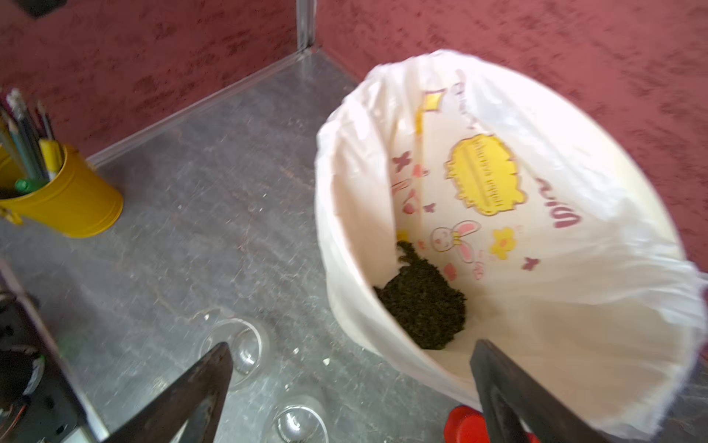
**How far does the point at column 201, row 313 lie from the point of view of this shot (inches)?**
14.9 inches

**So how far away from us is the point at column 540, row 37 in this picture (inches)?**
14.9 inches

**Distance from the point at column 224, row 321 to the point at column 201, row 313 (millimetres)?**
37 millimetres

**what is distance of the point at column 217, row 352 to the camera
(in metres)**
0.086 metres

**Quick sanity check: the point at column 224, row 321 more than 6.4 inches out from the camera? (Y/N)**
Y

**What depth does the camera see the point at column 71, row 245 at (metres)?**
0.390 metres

